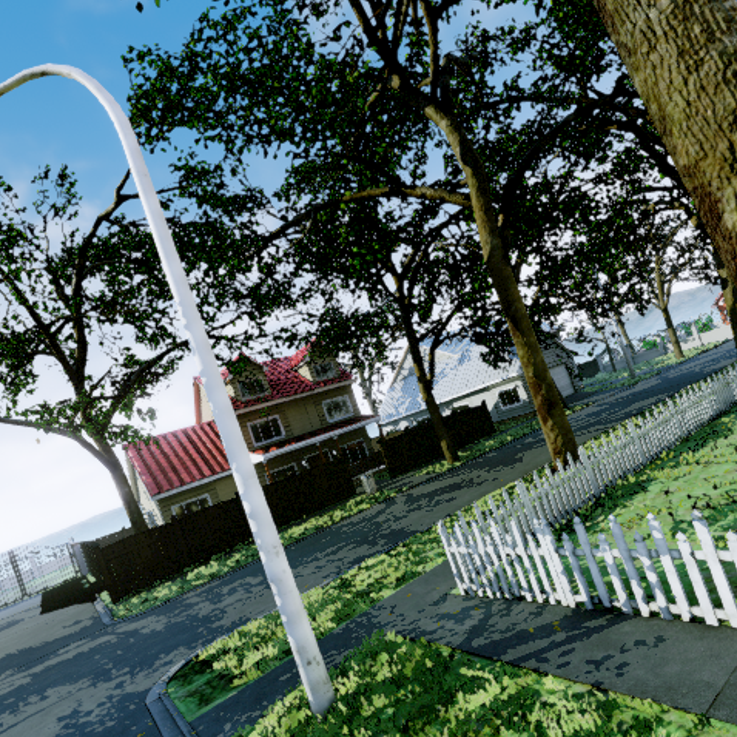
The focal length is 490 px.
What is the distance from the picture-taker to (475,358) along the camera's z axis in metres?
39.0

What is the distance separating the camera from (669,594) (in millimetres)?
5126

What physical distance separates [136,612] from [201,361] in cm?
1328

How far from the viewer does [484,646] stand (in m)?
5.42

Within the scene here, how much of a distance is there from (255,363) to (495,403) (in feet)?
57.4

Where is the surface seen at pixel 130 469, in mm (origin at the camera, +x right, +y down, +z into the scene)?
(-13975, 6087, 28918)

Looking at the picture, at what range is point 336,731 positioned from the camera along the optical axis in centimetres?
494

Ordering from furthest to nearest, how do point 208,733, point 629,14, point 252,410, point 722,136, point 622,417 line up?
point 252,410, point 622,417, point 208,733, point 629,14, point 722,136

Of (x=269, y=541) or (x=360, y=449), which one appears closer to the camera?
(x=269, y=541)

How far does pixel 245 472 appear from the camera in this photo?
5.62m

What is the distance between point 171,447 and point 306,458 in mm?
7666

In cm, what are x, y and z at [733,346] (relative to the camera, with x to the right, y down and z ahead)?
(2625, -143, 3508)

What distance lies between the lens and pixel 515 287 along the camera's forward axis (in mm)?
14120

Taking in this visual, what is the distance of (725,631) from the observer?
421 centimetres

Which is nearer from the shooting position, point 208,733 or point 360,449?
point 208,733

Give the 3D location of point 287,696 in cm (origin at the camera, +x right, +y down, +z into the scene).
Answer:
(-103, 418, 592)

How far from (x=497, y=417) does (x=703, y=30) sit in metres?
32.5

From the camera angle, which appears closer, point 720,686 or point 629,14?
point 720,686

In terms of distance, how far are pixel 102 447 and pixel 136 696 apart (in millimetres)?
16530

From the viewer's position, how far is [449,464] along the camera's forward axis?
24.1m

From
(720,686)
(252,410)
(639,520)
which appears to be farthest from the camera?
(252,410)

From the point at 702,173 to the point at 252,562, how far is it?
54.1 feet

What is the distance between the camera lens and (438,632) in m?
6.23
